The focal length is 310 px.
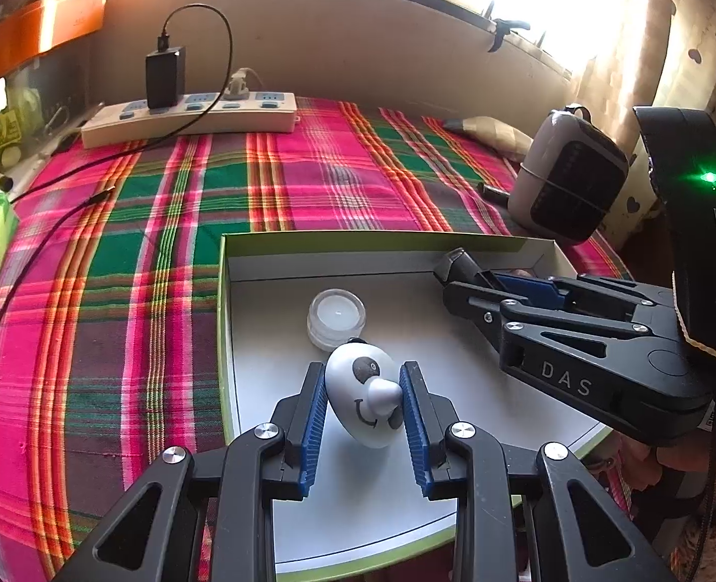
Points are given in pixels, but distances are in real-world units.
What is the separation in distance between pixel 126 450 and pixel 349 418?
0.337 feet

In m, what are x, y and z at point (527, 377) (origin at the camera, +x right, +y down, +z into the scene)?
(0.061, 0.031, 0.097)

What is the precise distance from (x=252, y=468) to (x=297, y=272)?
0.393 feet

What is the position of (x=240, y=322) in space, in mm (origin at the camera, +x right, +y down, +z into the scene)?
(-59, 16, 148)

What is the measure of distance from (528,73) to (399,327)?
0.617 meters

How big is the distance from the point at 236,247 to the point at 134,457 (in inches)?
4.42

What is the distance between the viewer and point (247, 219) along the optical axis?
19.6 centimetres

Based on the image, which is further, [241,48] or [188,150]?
[241,48]

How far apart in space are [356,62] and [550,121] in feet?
1.115

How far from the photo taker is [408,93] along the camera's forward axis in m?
0.464

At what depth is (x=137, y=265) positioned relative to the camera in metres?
0.153

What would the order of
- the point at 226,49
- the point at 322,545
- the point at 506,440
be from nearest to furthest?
the point at 322,545
the point at 506,440
the point at 226,49

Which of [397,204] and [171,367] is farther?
[397,204]

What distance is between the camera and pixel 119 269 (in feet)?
0.484

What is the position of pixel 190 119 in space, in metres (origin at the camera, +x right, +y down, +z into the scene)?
(-0.170, -0.174, 0.247)

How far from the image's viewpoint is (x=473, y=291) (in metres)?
0.156

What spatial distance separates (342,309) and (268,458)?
0.086 m

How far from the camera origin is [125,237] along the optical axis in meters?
0.163

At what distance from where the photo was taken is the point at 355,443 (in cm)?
12.5

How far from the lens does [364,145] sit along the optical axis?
1.028 ft

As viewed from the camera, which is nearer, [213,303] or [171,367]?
[171,367]

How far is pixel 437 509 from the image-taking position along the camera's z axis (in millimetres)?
112

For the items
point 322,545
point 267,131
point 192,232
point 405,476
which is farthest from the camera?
point 267,131
